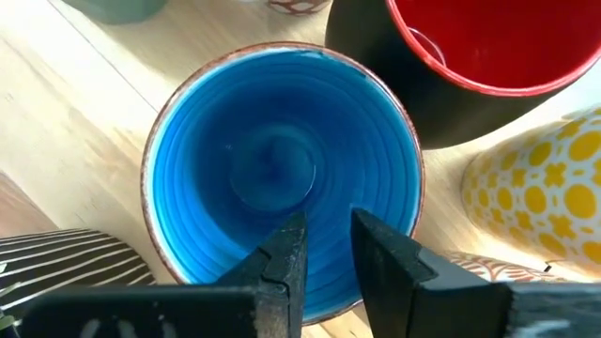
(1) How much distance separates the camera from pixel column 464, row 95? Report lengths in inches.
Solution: 3.9
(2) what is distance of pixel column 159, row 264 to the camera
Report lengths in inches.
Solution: 9.1
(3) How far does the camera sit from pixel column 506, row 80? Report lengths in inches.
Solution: 5.5
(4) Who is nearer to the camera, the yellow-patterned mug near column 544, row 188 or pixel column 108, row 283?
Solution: yellow-patterned mug near column 544, row 188
